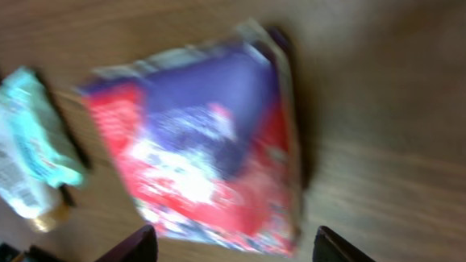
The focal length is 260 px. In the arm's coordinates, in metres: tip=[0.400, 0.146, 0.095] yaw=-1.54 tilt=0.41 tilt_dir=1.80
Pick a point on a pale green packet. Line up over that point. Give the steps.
Pale green packet: at (52, 164)
Spot straight below the gripper: (270, 171)
Gap right in the image ≈ -0.231 m
Gap up in the image ≈ -0.071 m (measured in the arm's xy plane; from this camera angle, the point appears above the landing spot)
Image right, in the arm's axes = (cos(yaw), sin(yaw)) = (cos(-1.54), sin(-1.54)) = (0.031, -1.000)
Image up, in the arm's axes = (-sin(yaw), cos(yaw)) = (1.000, 0.031)
Move = gap right × image right + gap up × image up = -0.231 × (0.031, -1.000) + (-0.071) × (1.000, 0.031) = (-0.078, 0.229) m
Target = tip + move = (0.400, 0.146) + (-0.078, 0.229) = (0.322, 0.375) m
Distance to move = √((-0.078)² + 0.229²) = 0.242 m
Lined up already (within 0.02 m)? 0.242 ≥ 0.02, so no
